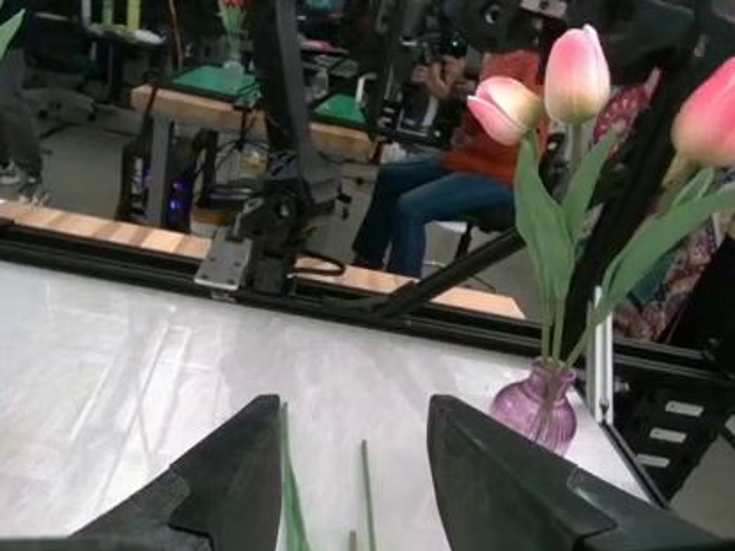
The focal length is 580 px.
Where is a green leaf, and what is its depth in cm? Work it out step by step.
Location: (583, 179)
Edge pixels: (567, 229), (598, 142)
Size in pixels = √((598 − 567)² + (229 − 142)²) = 92 px
Physical size ≈ 5.2 cm
Depth = focal length × physical size ÷ size in pixels = 580 × 5.2 ÷ 92 = 32.8 cm
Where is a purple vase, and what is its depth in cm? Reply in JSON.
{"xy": [532, 408], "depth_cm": 40.2}
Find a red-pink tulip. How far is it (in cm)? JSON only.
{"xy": [728, 112], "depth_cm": 24.8}
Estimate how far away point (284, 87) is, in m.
0.579
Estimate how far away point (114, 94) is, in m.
4.160
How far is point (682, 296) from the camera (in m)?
2.468
